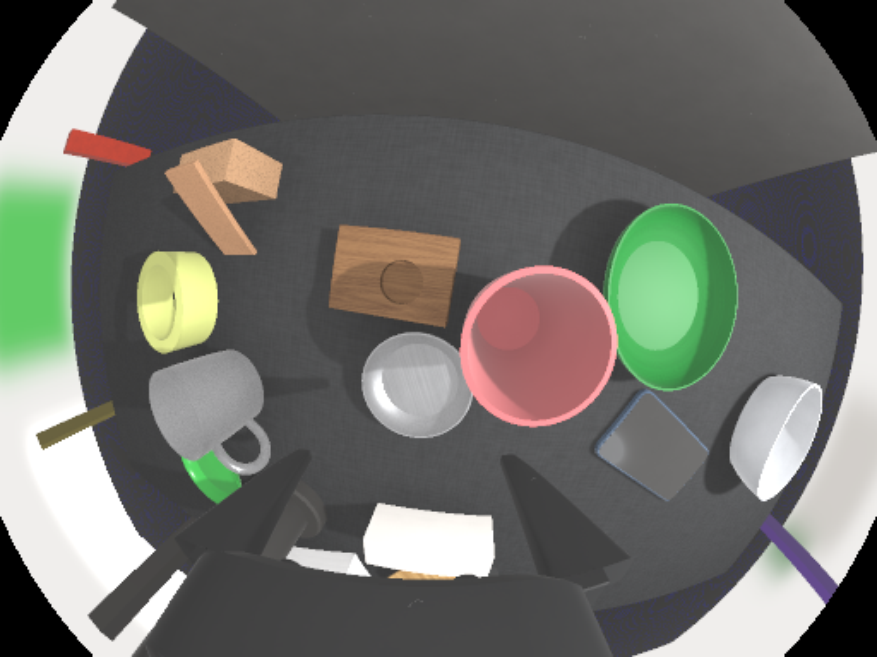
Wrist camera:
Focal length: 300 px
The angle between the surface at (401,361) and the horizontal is 0°.
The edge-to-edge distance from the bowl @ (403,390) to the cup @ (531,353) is 1.3 centimeters.
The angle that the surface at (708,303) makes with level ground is 36°.
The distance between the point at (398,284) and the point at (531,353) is 10.6 centimeters.
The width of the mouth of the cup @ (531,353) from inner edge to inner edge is 6.3 centimeters.
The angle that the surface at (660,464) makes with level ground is 0°.
